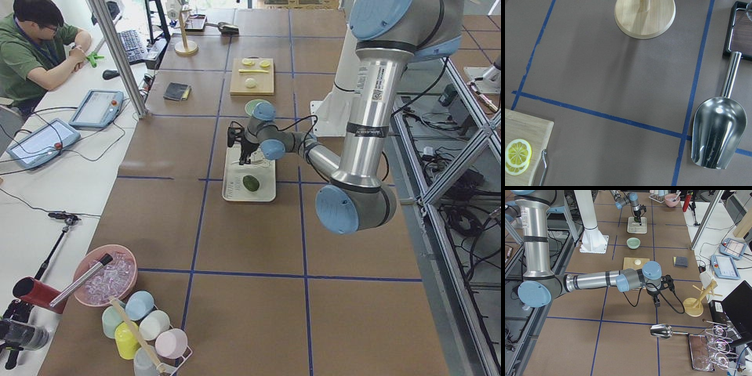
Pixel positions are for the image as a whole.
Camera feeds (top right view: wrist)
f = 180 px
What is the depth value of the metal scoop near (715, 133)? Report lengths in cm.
About 35.6 centimetres.

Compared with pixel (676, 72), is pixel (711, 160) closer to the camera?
yes

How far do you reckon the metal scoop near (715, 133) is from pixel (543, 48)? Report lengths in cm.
Around 44.3 centimetres.

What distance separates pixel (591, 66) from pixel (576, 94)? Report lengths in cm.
I'd say 7.7 centimetres.

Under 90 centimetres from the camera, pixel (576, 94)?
yes

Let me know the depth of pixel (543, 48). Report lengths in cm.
About 45.0 centimetres.

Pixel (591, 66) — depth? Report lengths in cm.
Somewhere near 43.1 centimetres.

